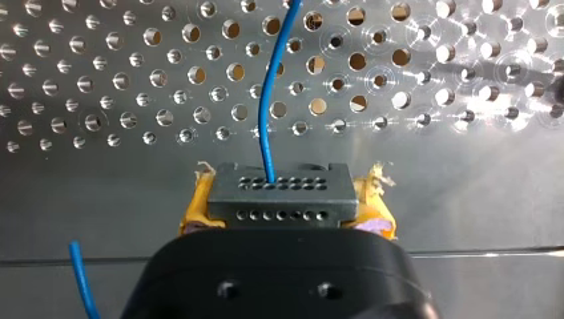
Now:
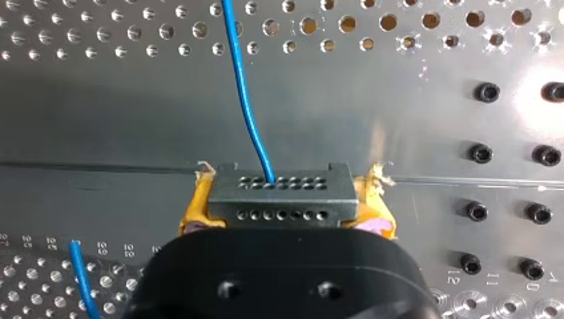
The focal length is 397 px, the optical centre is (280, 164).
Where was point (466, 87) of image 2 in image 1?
hidden
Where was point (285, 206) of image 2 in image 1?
moved
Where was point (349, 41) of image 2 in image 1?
[134, 135]
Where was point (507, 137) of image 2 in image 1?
hidden
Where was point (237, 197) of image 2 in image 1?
moved
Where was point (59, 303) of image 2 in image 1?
out of view
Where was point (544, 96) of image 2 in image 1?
hidden
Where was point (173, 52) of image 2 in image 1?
out of view
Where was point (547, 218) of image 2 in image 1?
hidden
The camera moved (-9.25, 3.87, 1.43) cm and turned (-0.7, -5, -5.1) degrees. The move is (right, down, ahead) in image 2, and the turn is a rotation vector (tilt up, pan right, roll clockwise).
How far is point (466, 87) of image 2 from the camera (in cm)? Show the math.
Match in image 1: hidden, so can't triangulate
Estimated depth ≈ 19.7 cm
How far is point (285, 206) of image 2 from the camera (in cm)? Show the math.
Match in image 1: it moved, so can't triangulate
Estimated depth ≈ 11.4 cm
